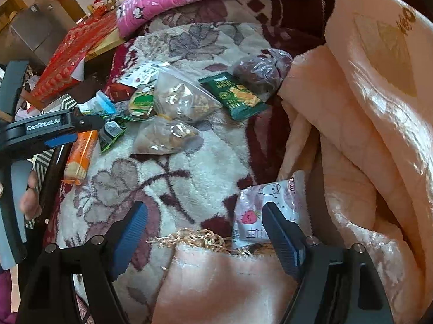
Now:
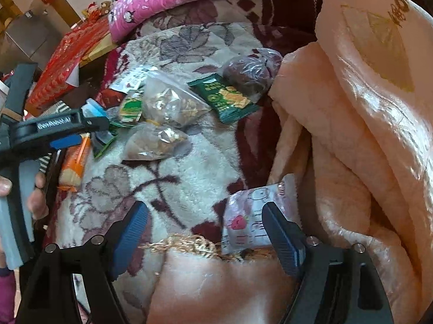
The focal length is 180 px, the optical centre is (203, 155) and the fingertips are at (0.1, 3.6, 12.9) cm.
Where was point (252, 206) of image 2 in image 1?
[262, 201]
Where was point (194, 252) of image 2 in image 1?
[203, 247]
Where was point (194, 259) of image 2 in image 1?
[203, 254]
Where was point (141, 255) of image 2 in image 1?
[148, 249]
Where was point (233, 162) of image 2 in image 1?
[243, 158]
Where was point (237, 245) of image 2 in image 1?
[247, 240]
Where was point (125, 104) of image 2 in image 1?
[135, 98]
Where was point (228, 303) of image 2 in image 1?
[237, 297]
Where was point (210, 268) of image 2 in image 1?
[219, 263]
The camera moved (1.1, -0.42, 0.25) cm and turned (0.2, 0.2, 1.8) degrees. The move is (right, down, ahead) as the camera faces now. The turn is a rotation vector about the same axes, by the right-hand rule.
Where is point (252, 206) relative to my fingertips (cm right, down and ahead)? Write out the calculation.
In image 1: (262, 201)
Lens distortion: too large to triangulate
Depth by eye ≈ 14.2 cm
Right of the camera ≈ 4.0 cm
Down from the camera ≈ 4.3 cm
From the fingertips = (right, down, depth) - fingertips = (4.0, 4.3, 14.2) - (0.1, 3.6, 12.9) = (3.9, 0.7, 1.3) cm
Would closing now pinch that exact spot? maybe
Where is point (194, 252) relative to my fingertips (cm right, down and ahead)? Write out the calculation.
In image 1: (203, 247)
Lens distortion: too large to triangulate
Depth by eye ≈ 15.0 cm
Right of the camera ≈ -0.9 cm
Down from the camera ≈ 9.1 cm
From the fingertips = (right, down, depth) - fingertips = (-0.9, 9.1, 15.0) - (0.1, 3.6, 12.9) = (-1.0, 5.5, 2.1) cm
Would closing now pinch that exact spot? no
